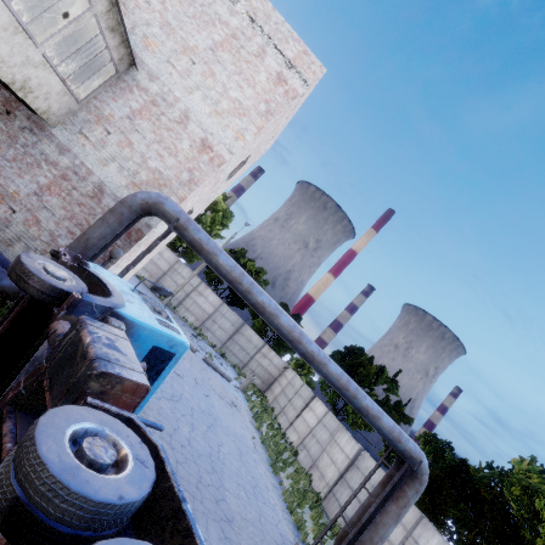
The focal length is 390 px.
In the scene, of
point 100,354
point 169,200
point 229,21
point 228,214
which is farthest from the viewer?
point 228,214

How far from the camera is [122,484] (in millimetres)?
3742

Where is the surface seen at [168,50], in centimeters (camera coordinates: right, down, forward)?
(-327, -706, 1212)

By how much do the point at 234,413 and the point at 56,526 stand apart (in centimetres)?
2084

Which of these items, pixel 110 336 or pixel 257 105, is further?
pixel 257 105

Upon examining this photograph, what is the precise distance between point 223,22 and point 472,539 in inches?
944

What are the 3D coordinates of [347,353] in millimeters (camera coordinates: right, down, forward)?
(6217, 6536, 32085)

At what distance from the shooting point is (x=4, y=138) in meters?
11.4

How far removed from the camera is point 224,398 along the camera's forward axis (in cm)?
2418

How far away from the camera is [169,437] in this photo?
13343 millimetres

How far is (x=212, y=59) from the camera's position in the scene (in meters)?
12.4

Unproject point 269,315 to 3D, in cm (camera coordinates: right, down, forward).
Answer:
(-6, 117, 1094)

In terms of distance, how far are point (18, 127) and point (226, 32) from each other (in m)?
6.96

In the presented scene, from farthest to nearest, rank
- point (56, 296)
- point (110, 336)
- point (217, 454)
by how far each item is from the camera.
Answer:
point (217, 454) > point (56, 296) > point (110, 336)

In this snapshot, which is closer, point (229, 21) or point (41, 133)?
point (41, 133)

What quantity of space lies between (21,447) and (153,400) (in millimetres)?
11866

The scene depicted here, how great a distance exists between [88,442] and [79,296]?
3.45 meters

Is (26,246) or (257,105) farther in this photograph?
(257,105)

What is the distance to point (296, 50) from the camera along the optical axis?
12.9 m

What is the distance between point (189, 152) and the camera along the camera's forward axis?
12.4 meters

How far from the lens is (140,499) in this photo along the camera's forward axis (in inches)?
147

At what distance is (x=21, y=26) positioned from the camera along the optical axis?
7.57m

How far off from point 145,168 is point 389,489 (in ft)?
40.6
